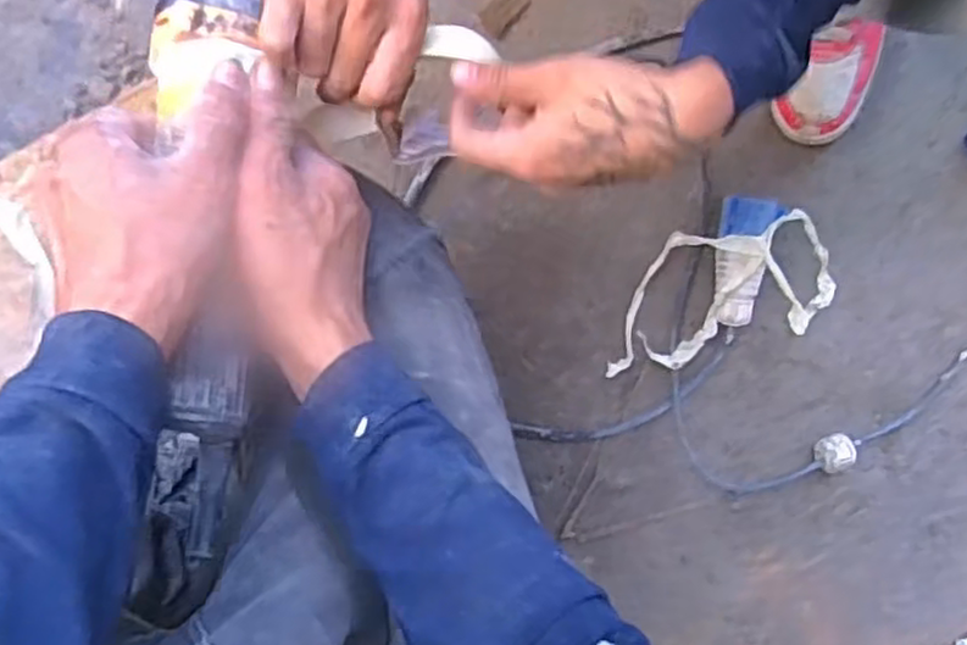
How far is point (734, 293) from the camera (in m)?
0.752
